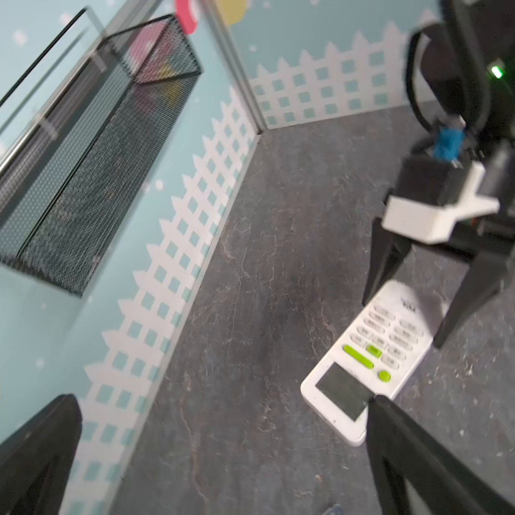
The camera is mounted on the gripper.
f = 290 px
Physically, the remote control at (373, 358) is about 13.5 cm in length.
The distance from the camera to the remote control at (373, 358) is 23.6 cm.
